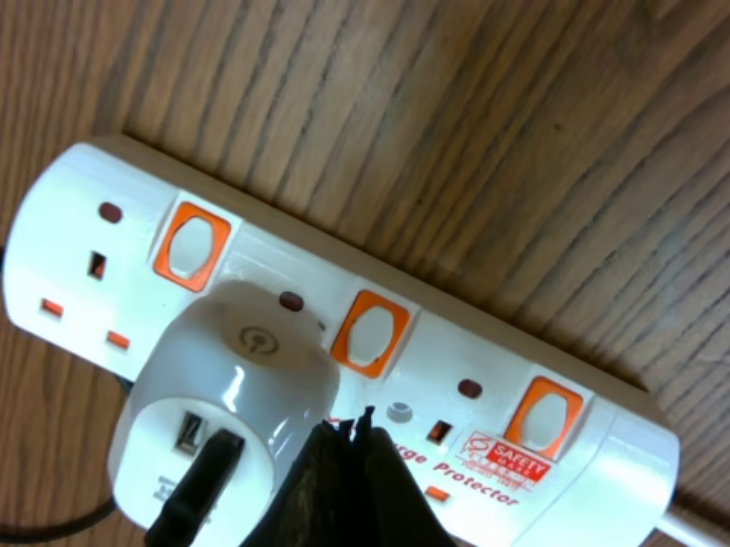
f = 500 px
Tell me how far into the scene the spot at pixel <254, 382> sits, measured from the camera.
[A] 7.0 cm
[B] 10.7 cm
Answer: B
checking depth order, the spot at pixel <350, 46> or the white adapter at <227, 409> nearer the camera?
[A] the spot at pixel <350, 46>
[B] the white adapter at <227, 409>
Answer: B
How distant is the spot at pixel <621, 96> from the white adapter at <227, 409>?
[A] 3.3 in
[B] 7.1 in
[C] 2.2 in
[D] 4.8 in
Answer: D
